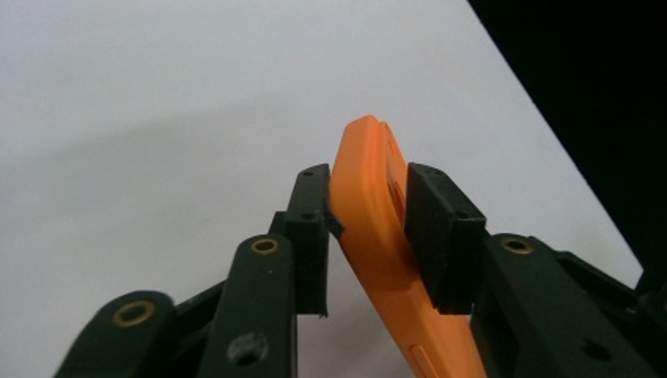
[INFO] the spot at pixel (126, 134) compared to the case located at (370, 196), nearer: The case located at (370, 196).
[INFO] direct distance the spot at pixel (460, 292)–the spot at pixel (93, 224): 17.7 cm.
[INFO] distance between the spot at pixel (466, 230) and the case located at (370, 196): 2.6 cm.
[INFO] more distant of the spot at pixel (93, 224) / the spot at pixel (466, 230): The spot at pixel (93, 224).
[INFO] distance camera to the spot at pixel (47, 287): 15.6 cm.
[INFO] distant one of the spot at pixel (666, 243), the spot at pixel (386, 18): The spot at pixel (666, 243).
